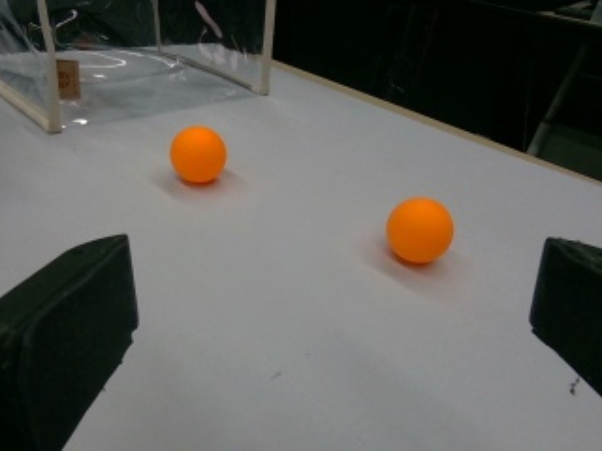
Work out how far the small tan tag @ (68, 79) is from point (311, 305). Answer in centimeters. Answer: 27.4 centimetres.
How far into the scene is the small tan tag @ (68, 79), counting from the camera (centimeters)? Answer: 32.7 centimetres.
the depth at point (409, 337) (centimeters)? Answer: 20.9 centimetres.
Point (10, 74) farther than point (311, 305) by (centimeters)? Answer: 16.1 centimetres.
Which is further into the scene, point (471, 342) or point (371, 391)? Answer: Point (471, 342).
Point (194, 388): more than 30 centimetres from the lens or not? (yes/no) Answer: No.
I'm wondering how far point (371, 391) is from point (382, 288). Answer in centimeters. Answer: 7.0 centimetres.
